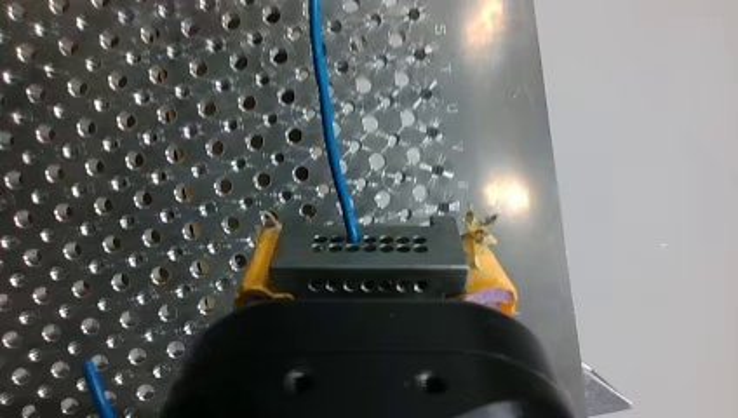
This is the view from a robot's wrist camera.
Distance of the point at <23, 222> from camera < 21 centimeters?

No.

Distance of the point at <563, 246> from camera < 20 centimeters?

No.

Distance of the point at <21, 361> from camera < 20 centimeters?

No.

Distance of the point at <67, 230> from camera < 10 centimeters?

No.

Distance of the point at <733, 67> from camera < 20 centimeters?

No.

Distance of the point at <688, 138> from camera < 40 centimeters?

Yes.

